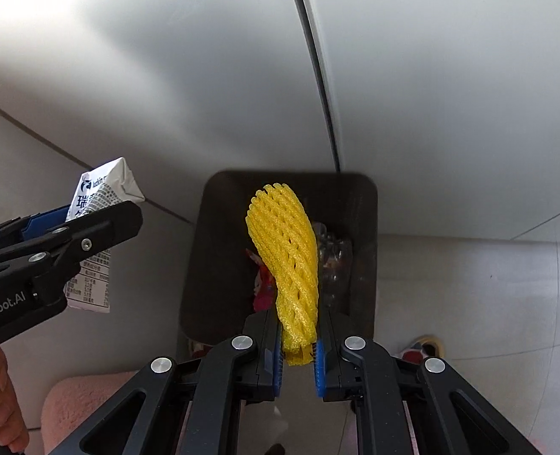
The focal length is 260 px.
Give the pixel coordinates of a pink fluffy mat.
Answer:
(77,404)

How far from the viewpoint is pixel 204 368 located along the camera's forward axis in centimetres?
6.2

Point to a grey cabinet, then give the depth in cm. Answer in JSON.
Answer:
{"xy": [167, 57], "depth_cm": 13.9}

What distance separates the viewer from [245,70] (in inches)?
5.96

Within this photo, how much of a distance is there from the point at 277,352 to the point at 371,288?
197 millimetres

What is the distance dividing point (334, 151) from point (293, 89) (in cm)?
9.1

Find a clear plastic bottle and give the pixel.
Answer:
(335, 260)

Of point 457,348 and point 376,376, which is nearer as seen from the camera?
point 376,376

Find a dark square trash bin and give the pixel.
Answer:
(364, 247)

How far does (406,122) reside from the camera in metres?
0.18

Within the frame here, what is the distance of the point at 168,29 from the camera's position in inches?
4.50

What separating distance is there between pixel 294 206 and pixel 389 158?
0.15 m

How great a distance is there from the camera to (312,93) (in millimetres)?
168

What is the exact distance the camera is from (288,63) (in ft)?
0.47

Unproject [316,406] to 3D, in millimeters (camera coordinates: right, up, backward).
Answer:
(83, -434, -518)

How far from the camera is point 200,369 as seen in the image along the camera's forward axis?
62 millimetres

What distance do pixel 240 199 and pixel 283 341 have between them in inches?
10.99

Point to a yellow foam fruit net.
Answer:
[285,256]

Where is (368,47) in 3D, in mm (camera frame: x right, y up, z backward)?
(49, 104, -117)

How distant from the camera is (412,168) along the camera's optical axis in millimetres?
243

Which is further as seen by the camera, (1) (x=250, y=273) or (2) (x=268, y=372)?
(1) (x=250, y=273)
